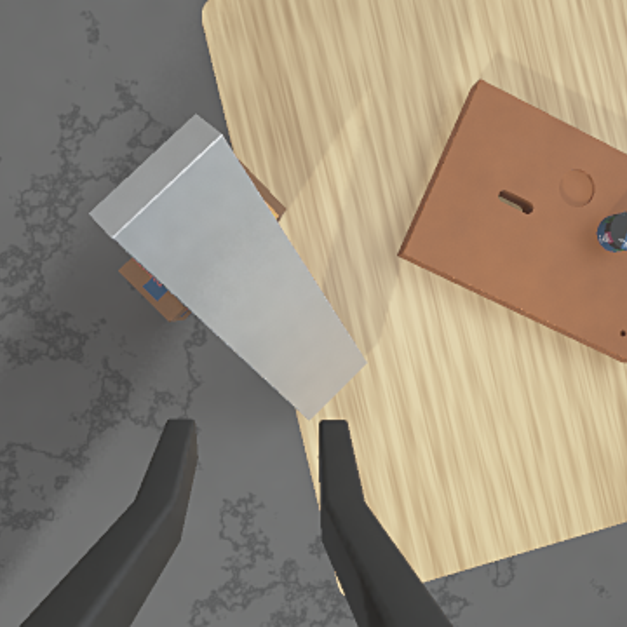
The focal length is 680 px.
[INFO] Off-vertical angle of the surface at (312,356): 35 degrees
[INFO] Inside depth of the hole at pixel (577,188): 0.3 cm
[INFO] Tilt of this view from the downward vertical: 7 degrees
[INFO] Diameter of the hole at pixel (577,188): 2.6 cm
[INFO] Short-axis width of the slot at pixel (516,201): 0.8 cm
